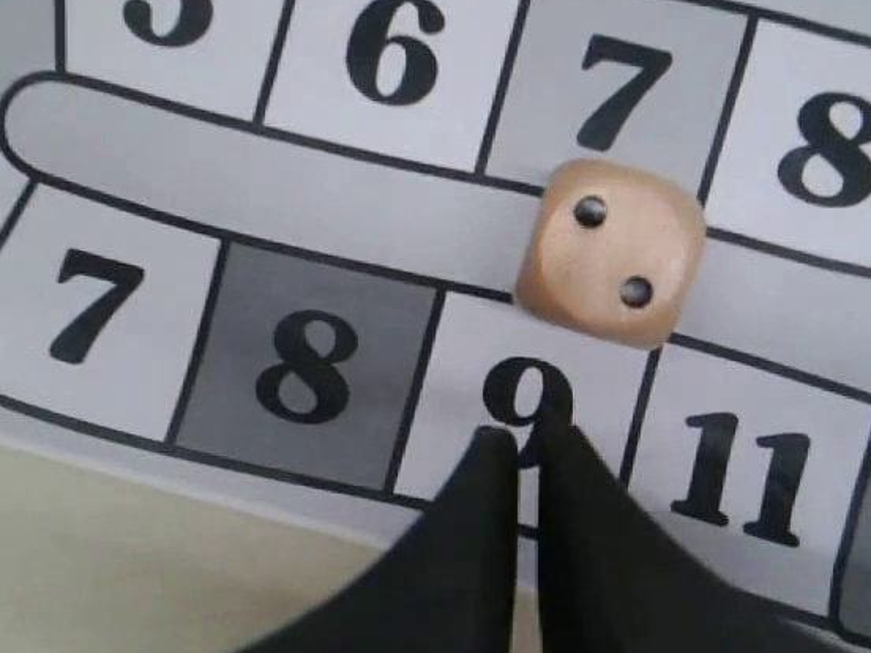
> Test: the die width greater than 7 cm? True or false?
false
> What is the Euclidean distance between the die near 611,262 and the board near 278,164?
7.4 cm
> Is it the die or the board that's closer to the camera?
the die
